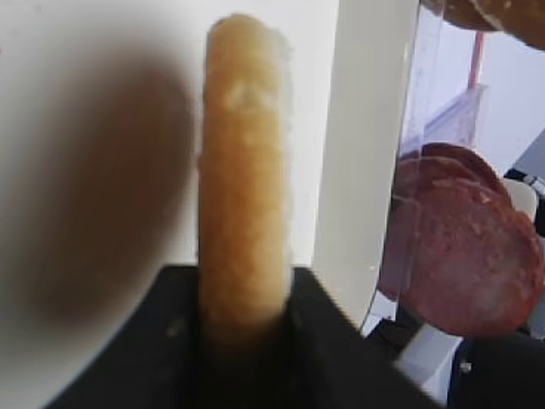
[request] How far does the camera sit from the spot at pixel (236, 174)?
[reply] 0.099 metres
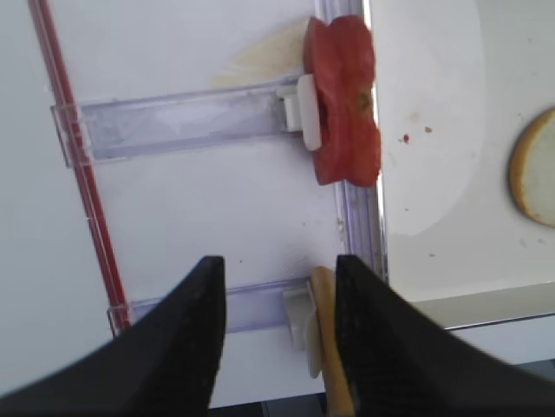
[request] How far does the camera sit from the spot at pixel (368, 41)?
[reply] 0.207 metres
